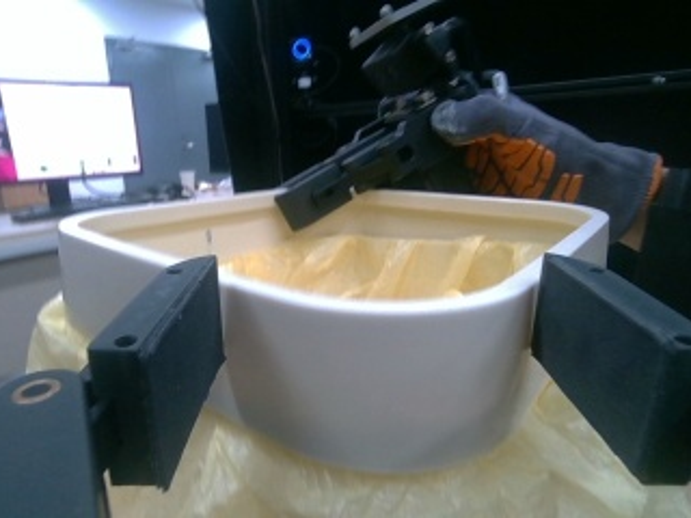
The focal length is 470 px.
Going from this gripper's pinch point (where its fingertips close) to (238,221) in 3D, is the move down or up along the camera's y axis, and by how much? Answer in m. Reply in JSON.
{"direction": "up", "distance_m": 0.029}

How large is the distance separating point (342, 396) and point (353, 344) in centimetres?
1.1

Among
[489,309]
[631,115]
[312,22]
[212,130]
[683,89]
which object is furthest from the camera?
[212,130]

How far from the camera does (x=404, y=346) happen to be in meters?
0.09

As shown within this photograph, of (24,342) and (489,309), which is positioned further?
(24,342)

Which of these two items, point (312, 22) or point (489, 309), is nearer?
point (489, 309)

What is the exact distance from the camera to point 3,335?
128.4cm

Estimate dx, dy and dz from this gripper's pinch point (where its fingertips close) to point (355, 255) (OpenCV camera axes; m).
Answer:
(0.000, -0.009, 0.172)

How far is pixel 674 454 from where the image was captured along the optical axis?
7.2cm

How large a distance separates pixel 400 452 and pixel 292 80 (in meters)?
1.58

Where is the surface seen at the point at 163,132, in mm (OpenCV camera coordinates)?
(-1814, -1253, 4583)

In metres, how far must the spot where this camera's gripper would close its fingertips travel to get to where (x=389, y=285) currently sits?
0.15

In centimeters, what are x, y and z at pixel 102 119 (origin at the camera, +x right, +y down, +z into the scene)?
(-90.6, -51.9, 170.8)

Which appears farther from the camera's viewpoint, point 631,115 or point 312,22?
point 312,22

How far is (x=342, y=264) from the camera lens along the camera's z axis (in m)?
0.28

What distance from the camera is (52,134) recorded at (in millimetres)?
1602

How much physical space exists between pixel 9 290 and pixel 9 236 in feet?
0.50

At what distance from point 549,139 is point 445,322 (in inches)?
9.21

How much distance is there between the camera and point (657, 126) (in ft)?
3.31

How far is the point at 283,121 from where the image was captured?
1.53m

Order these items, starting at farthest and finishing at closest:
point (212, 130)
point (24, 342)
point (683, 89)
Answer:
point (212, 130) → point (24, 342) → point (683, 89)

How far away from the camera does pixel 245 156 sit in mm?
1524

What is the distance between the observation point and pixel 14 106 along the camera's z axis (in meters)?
1.51

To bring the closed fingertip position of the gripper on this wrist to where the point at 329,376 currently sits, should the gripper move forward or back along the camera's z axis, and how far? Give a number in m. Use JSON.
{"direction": "back", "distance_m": 0.023}

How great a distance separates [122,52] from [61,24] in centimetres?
51.3

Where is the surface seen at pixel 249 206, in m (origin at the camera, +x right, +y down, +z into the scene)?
(-0.055, -0.030, 0.265)

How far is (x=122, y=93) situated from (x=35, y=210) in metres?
0.54
